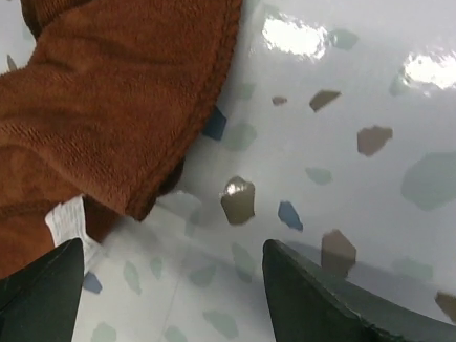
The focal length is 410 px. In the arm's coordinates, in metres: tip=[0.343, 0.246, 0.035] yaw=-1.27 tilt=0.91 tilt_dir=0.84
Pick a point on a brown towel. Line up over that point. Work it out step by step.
Brown towel: at (131, 20)
Where the gripper would land: (205, 237)
Error right in the picture ≈ -0.021 m
Error up in the picture ≈ 0.083 m
Picture right, in the arm's axes = (cos(yaw), sin(yaw)) = (cos(-1.27), sin(-1.27)) = (0.296, -0.955)
Picture up, in the arm's axes = (-sin(yaw), cos(yaw)) = (0.955, 0.296)
Move = error right × picture right + error up × picture up = -0.021 × (0.296, -0.955) + 0.083 × (0.955, 0.296) = (0.073, 0.045) m
Target = tip + move = (0.343, 0.246) + (0.073, 0.045) = (0.416, 0.291) m
Length of the move = √(0.073² + 0.045²) = 0.086 m
Already lined up (within 0.02 m)? 0.086 ≥ 0.02, so no
